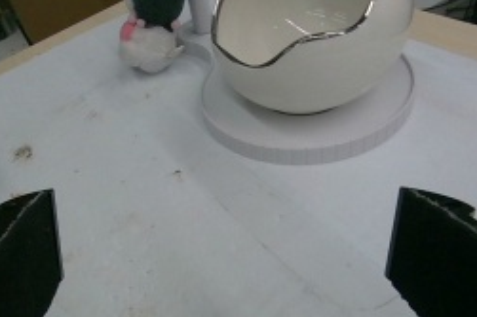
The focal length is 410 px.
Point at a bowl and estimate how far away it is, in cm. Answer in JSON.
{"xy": [293, 61], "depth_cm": 24.6}
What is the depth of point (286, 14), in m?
0.326
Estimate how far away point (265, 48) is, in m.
0.332
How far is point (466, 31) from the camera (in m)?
0.374
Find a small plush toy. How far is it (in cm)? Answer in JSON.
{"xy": [151, 48], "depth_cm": 39.0}
